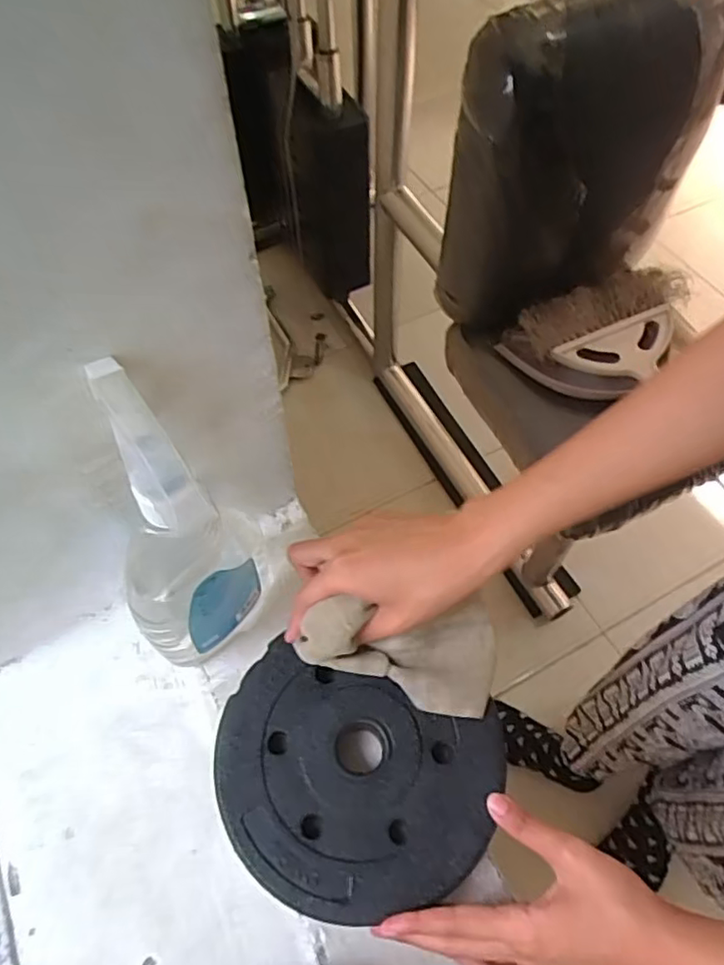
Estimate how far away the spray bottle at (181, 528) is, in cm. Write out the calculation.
Opposite edges: (117, 362), (176, 666)
Actual span ≈ 18.1 cm
Span in the image = √((176 - 117)² + (666 - 362)²) = 310 px
Focal length ≈ 610 px
Distance = focal length × actual span / span in the image = 610 × 18.1 / 310 = 35.6 cm
